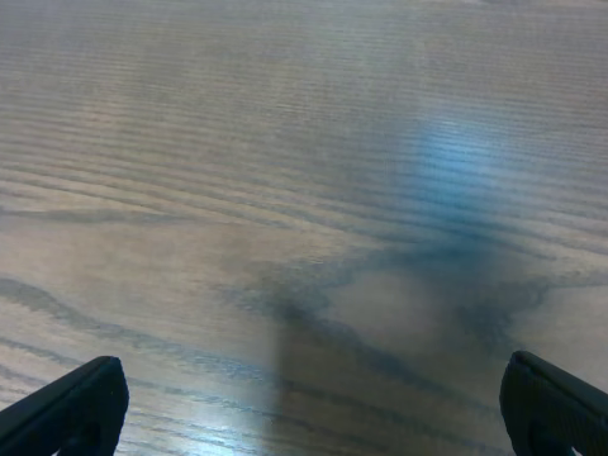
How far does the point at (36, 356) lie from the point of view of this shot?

Roughly 0.203 m.

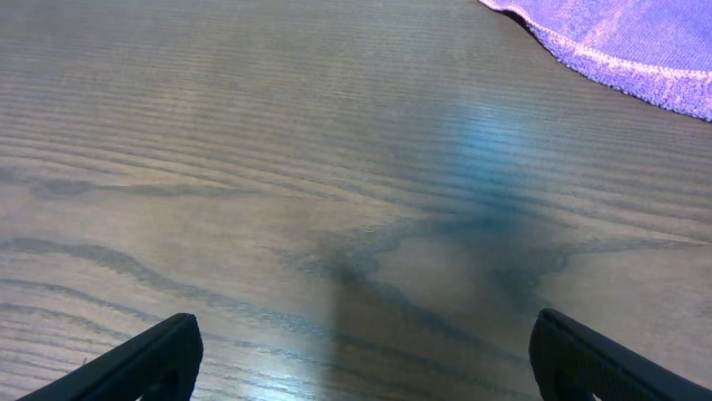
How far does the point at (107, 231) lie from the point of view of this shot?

Roughly 0.223 m.

